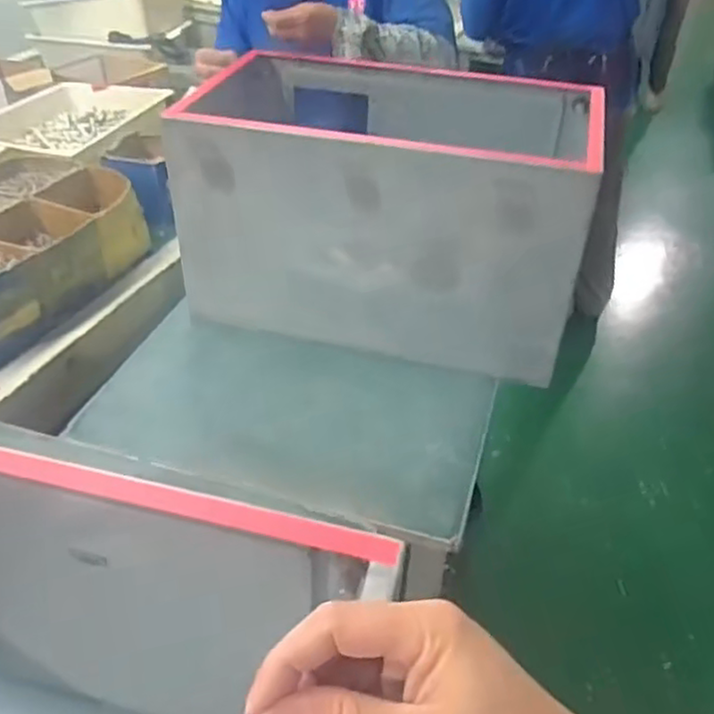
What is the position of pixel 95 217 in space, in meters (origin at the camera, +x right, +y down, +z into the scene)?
(-0.390, -0.208, 1.058)

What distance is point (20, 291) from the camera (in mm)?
953

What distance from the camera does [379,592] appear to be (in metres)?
0.363

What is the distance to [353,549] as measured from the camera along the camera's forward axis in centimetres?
38.7

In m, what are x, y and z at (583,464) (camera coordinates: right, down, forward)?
(0.576, 0.274, 1.808)

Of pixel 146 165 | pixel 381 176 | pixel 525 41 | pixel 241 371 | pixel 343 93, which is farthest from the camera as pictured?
pixel 525 41

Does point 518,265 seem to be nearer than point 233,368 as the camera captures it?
Yes

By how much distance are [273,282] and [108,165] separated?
0.426 metres

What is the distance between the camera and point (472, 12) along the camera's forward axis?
183.4 cm

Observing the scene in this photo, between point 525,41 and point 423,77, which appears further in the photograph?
point 525,41

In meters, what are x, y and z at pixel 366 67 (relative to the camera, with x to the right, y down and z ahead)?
(0.014, -0.444, 1.088)

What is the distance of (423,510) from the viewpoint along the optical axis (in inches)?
31.35

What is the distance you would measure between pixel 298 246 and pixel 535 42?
1.112 m

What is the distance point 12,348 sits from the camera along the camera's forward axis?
0.969 m

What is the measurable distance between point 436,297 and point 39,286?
544mm

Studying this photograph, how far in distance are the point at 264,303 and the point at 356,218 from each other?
198 millimetres

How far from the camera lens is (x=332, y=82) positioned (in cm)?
110.0

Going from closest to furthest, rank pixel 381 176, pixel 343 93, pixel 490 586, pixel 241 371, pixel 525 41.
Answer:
pixel 381 176 → pixel 241 371 → pixel 343 93 → pixel 490 586 → pixel 525 41

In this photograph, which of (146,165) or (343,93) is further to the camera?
(146,165)

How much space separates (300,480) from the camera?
86.5 centimetres

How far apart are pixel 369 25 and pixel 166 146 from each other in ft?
1.311

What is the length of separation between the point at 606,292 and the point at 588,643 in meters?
1.125

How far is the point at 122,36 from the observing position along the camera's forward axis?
6.022 feet
